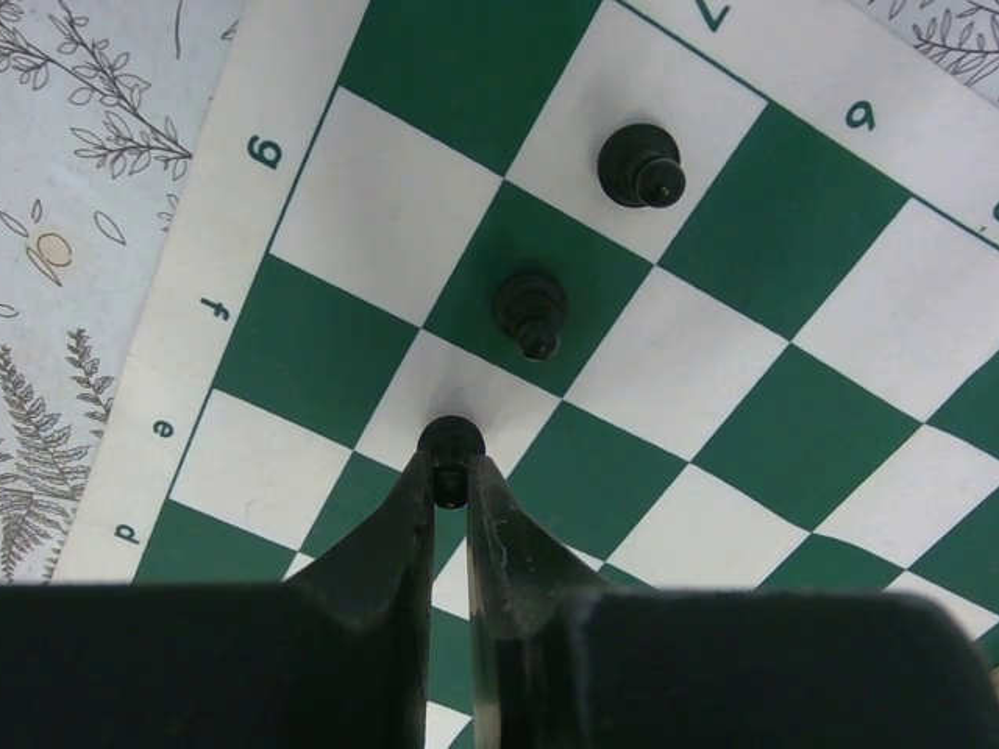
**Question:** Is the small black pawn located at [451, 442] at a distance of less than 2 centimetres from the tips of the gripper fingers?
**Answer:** Yes

